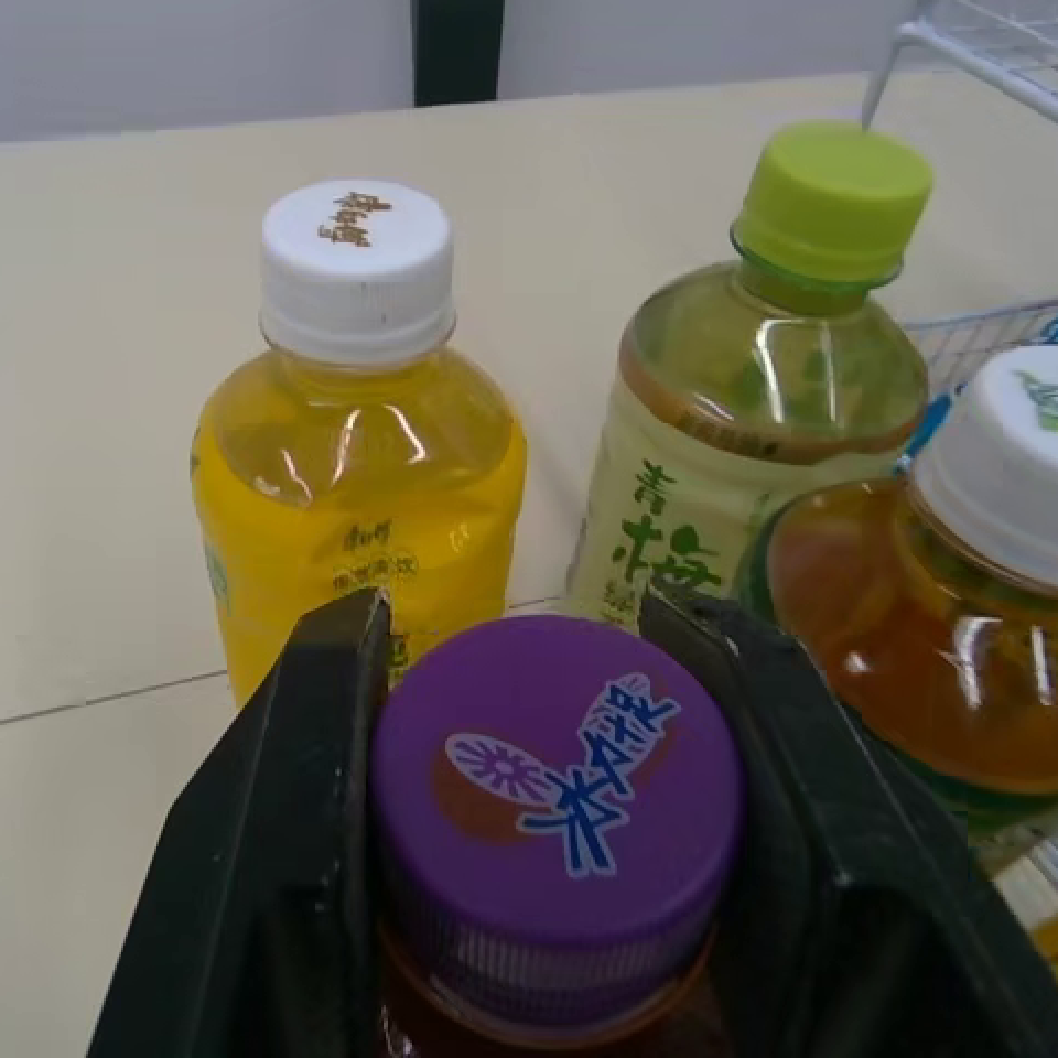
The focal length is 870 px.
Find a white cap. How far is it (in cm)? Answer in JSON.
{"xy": [358, 252], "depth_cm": 12.3}
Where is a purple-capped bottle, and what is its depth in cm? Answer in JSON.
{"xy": [558, 772], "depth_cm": 6.7}
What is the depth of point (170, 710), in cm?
24.4
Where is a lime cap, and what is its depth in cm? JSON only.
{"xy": [838, 192], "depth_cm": 14.3}
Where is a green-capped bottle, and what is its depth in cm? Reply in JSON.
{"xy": [770, 386], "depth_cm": 16.2}
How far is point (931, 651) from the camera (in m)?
0.115
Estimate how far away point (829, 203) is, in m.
0.144
